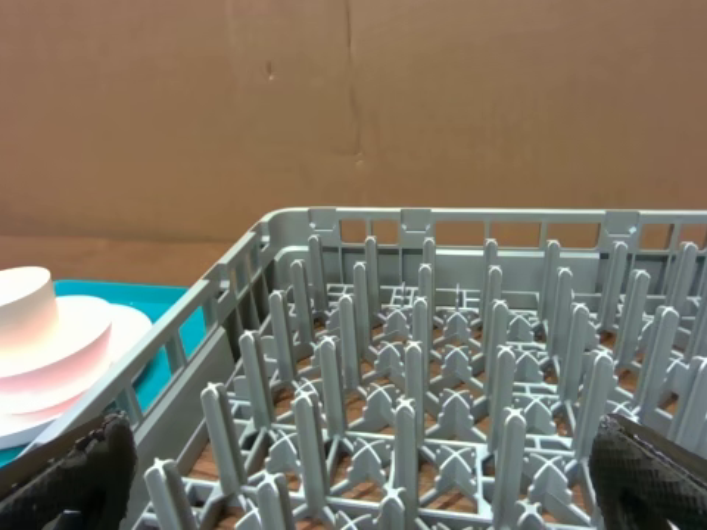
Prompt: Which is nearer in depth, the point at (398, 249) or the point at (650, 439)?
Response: the point at (650, 439)

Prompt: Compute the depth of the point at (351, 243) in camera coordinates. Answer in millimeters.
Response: 487 millimeters

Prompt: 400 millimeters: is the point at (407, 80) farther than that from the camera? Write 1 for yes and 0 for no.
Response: 1

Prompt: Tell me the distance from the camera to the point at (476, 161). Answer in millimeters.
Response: 559 millimeters

